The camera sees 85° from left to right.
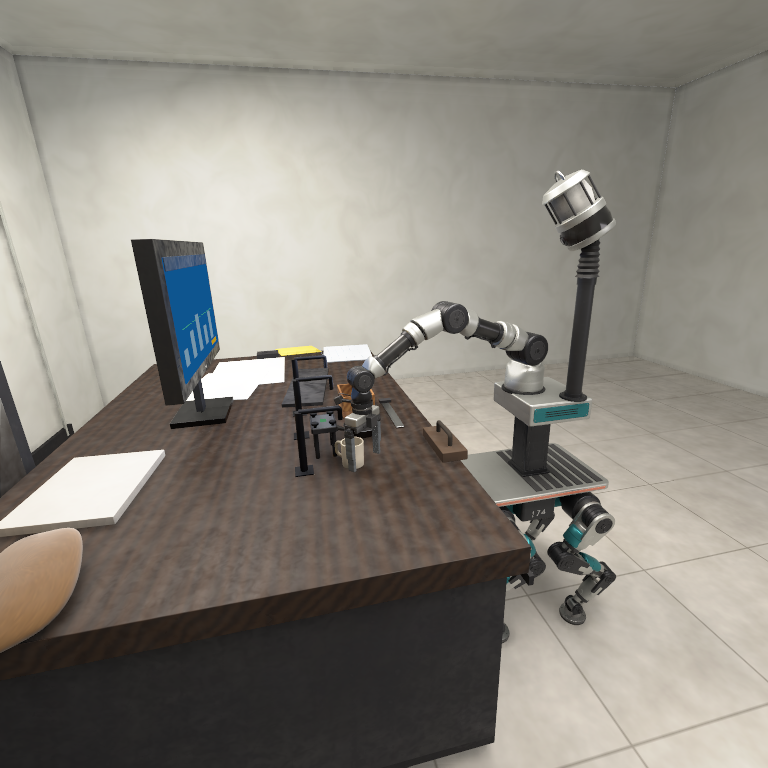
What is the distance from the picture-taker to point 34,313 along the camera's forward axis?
3.257m

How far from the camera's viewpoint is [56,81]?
341.3cm

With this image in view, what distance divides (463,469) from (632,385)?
384.8cm

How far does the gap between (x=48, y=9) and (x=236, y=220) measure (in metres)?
1.730

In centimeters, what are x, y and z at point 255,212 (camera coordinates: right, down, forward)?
(-123.3, -164.6, 401.5)

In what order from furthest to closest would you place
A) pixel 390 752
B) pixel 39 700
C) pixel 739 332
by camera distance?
1. pixel 739 332
2. pixel 390 752
3. pixel 39 700

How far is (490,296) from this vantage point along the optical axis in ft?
15.733

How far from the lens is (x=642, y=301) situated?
5240mm

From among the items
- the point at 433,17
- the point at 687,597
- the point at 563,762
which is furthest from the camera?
the point at 433,17

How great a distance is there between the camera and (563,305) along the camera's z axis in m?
5.033

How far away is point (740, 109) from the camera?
3.929 m

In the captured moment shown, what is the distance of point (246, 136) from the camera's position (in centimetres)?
381.3

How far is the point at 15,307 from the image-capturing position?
9.976ft

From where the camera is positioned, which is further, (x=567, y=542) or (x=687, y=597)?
(x=687, y=597)

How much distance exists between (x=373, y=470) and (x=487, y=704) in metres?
0.735

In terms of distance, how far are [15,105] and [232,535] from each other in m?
4.205

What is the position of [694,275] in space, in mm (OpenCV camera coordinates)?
(3365, -1176, 4534)

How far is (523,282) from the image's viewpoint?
15.852 ft

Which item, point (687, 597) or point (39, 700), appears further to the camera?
point (687, 597)

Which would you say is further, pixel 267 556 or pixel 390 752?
pixel 390 752

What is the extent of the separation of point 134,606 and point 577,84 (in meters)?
5.533

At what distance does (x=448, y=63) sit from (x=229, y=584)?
4434 mm

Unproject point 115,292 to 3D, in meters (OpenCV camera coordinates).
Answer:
(-2.543, -0.867, 3.963)
